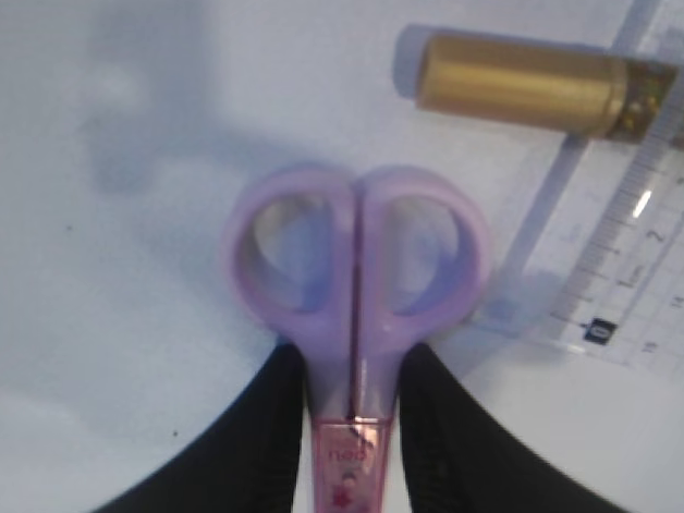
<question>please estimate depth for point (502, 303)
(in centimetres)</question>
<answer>11.5 cm.</answer>
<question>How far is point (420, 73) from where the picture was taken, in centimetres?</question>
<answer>9.2 cm.</answer>
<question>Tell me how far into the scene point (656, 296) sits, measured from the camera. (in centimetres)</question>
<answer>10.6 cm.</answer>
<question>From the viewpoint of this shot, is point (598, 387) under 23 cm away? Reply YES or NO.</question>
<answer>YES.</answer>
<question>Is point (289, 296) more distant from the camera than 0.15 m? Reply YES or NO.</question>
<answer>NO.</answer>
